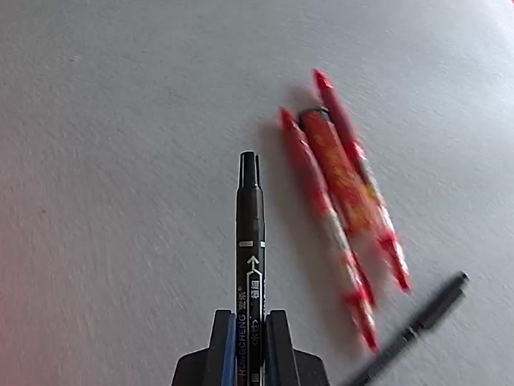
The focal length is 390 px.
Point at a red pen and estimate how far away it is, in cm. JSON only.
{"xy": [311, 179], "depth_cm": 26.3}
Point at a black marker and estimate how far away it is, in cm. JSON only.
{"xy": [248, 196], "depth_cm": 13.1}
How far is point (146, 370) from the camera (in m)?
0.229
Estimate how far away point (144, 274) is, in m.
0.239
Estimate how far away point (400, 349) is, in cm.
25.8
